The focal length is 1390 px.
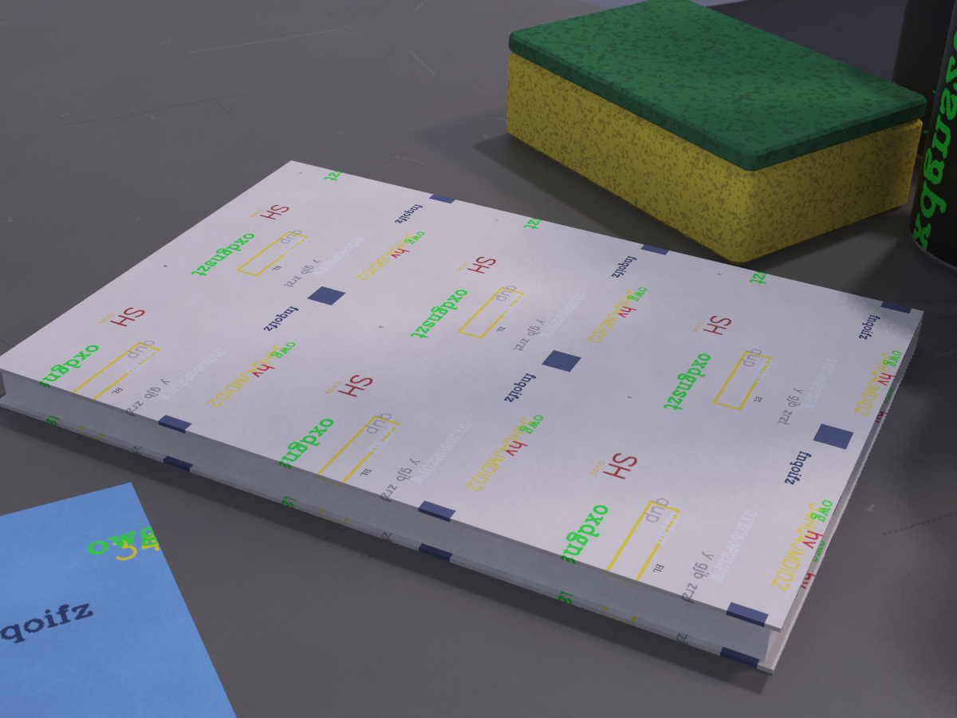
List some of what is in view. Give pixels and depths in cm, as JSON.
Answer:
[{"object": "book", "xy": [494, 396], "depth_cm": 30.9}]

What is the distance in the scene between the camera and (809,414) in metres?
0.30

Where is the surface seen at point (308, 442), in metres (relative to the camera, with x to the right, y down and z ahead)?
(-0.036, 0.018, 0.293)

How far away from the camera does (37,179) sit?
0.42m

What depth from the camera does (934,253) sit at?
0.38 metres

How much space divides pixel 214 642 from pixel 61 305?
0.14 m

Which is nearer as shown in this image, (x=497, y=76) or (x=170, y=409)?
(x=170, y=409)

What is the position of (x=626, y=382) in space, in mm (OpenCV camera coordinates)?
(33, 5, 315)

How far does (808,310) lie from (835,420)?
0.05 meters

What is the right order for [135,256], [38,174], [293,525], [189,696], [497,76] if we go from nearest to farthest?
1. [189,696]
2. [293,525]
3. [135,256]
4. [38,174]
5. [497,76]

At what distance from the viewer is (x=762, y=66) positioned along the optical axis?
418 millimetres

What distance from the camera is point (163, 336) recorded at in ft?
1.08

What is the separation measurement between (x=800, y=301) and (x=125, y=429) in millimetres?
166

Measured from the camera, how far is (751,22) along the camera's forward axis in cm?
313.6

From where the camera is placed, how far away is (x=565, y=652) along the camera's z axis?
0.847ft

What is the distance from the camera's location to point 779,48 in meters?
0.43

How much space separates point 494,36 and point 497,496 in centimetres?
30.0

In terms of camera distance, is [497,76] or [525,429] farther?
[497,76]
